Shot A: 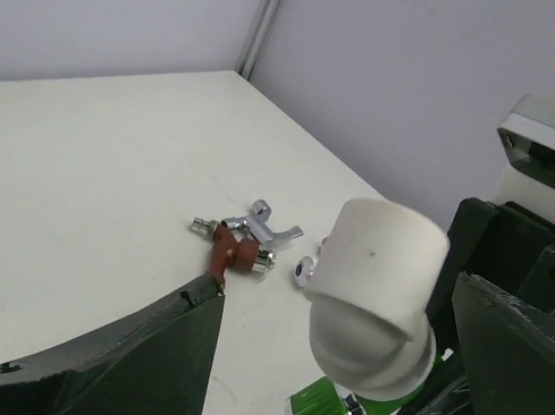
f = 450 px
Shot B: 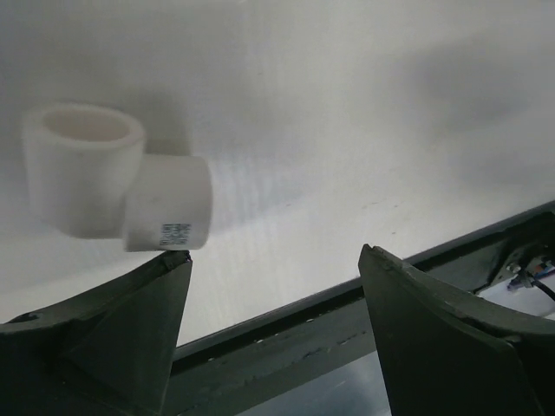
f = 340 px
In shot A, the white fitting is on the right.
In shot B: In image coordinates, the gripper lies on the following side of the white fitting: right.
